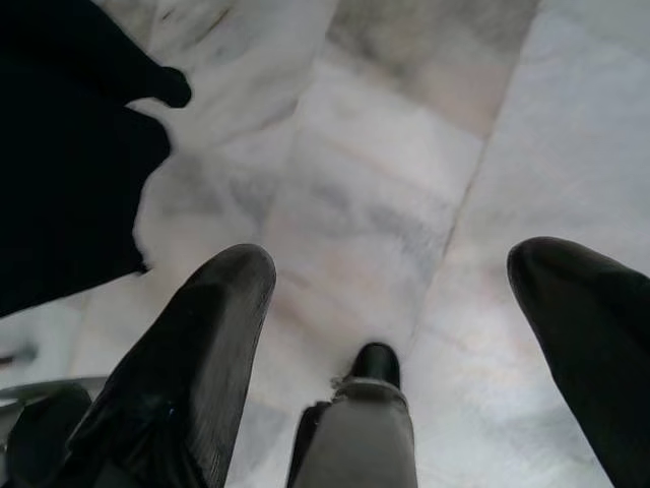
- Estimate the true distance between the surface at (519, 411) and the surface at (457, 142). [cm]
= 40.0
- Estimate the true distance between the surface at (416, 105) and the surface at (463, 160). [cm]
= 11.5
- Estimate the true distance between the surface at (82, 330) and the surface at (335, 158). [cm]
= 55.1
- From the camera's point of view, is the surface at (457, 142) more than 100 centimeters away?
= No.
